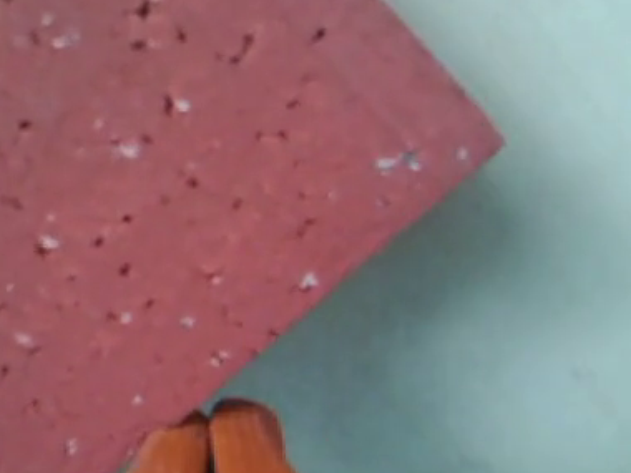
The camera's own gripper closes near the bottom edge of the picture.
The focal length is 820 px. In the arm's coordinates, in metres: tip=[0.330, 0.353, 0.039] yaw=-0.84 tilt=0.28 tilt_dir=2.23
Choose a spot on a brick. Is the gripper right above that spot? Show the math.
Brick: pixel (5, 216)
Where the gripper would land: (271, 340)
Offset right in the image ≈ -0.026 m
Offset up in the image ≈ 0.038 m
Image right, in the arm's axes = (cos(yaw), sin(yaw)) = (cos(-0.84), sin(-0.84)) = (0.667, -0.745)
Image up, in the arm's axes = (-sin(yaw), cos(yaw)) = (0.745, 0.667)
Move = offset right × image right + offset up × image up = -0.026 × (0.667, -0.745) + 0.038 × (0.745, 0.667) = (0.011, 0.045) m
Goal = tip + move = (0.330, 0.353) + (0.011, 0.045) = (0.341, 0.398) m
Distance to move = √(0.011² + 0.045²) = 0.046 m
Lined up (within 0.02 m)? 0.046 ≥ 0.02, so no
